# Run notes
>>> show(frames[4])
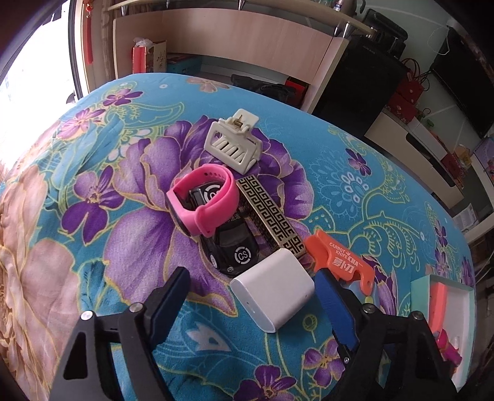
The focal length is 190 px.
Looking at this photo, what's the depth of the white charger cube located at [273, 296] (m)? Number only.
0.106
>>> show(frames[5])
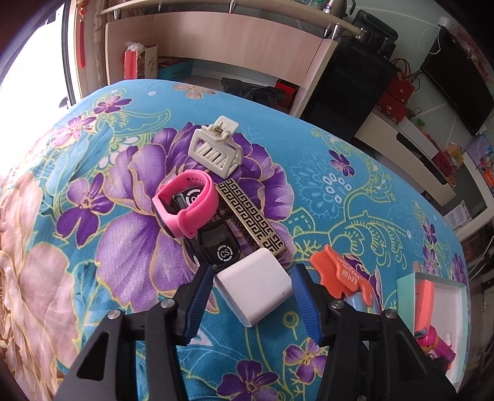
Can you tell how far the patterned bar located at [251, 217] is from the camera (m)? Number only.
0.156
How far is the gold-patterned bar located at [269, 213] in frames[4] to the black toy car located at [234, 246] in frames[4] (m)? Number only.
0.042
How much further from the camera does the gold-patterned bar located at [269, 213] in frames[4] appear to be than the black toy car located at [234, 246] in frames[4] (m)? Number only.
0.025
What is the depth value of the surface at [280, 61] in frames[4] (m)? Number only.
0.908
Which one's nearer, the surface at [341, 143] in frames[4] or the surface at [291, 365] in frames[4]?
surface at [291, 365] in frames[4]
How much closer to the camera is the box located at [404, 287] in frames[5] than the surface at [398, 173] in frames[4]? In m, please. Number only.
0.097
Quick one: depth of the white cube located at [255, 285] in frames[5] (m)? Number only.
0.118
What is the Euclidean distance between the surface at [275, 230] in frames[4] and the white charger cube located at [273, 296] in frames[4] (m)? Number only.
0.052
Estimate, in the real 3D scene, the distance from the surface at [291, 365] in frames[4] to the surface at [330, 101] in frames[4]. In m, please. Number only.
1.225
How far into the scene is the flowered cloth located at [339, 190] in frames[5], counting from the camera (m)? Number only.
0.215
